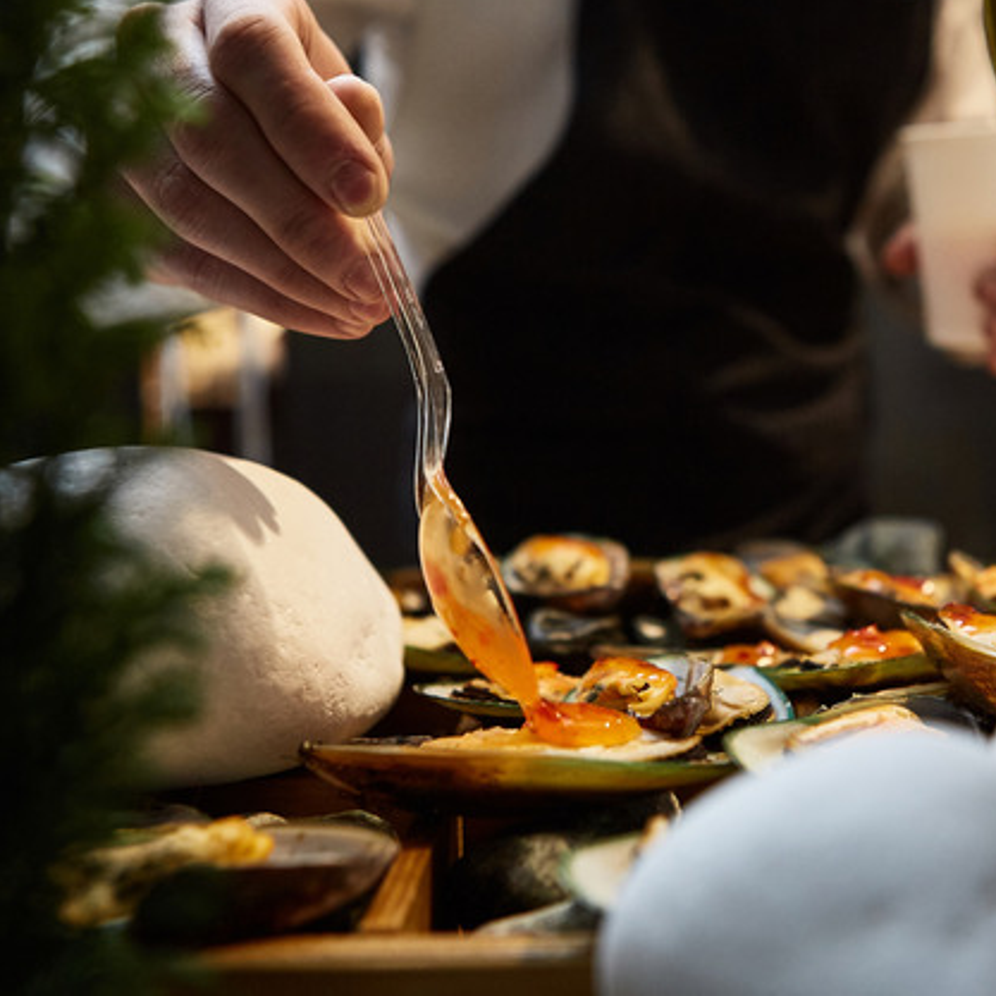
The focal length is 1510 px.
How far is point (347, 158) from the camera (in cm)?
40.6
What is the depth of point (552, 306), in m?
0.84
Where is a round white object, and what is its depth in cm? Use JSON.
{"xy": [266, 615], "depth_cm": 38.6}
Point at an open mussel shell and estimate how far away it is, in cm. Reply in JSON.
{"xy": [502, 772], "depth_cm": 32.7}
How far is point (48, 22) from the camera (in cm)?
25.6
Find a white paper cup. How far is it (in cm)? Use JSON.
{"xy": [968, 216], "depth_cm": 59.1}
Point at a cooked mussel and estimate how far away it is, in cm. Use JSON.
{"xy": [982, 655], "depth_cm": 36.8}
